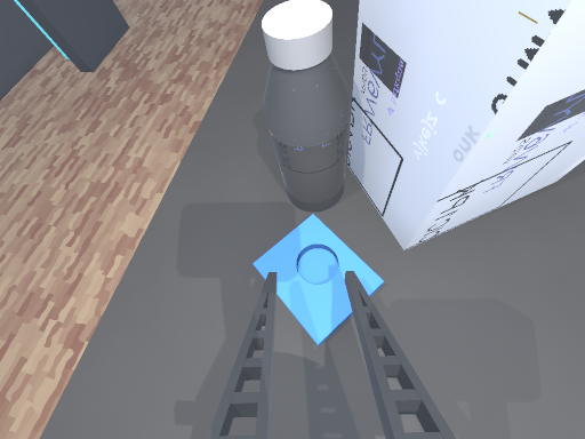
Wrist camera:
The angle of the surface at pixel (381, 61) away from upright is 0°.
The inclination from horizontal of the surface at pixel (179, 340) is 0°.
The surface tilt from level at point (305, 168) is 90°.
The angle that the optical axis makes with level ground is 62°.
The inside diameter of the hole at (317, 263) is 0.028 m.
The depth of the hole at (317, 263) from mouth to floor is 0.009 m.
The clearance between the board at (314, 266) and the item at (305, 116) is 0.009 m.
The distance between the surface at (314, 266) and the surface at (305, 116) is 0.101 m.
